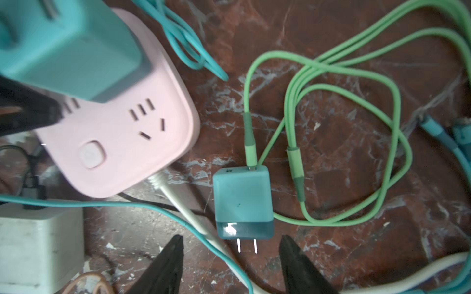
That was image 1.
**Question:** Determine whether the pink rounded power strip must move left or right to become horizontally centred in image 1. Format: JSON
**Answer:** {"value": "right"}

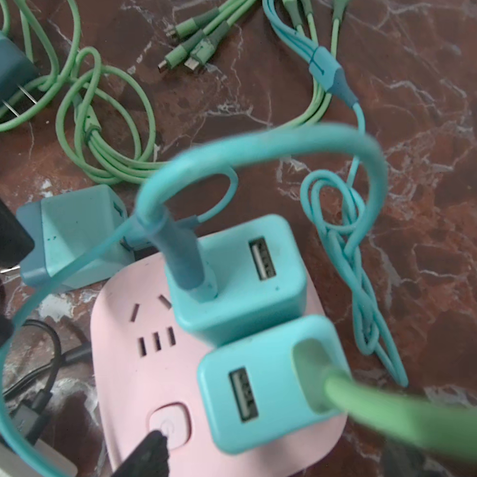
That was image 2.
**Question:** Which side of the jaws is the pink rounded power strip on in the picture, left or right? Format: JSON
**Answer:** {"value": "left"}

